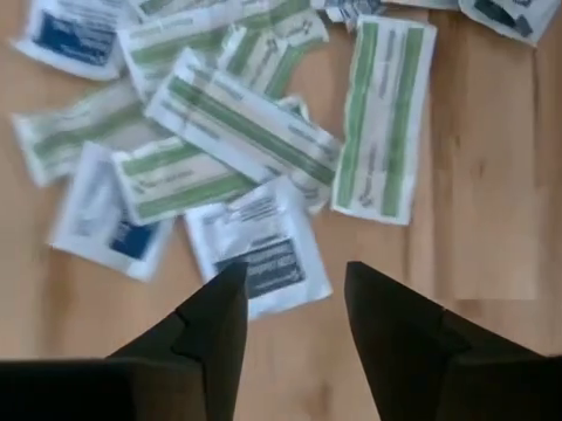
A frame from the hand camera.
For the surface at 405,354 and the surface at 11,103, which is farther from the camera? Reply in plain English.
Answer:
Of the surface at 405,354 and the surface at 11,103, the one farther from the camera is the surface at 11,103.
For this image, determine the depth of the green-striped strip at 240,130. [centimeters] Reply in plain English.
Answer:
As far as I can tell, the green-striped strip at 240,130 is 16.9 cm from the camera.
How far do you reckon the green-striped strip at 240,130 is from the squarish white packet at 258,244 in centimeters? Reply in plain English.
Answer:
distance from the green-striped strip at 240,130 to the squarish white packet at 258,244 is roughly 5.2 cm
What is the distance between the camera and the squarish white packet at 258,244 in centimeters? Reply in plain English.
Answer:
The squarish white packet at 258,244 has a depth from the camera of 16.6 cm.
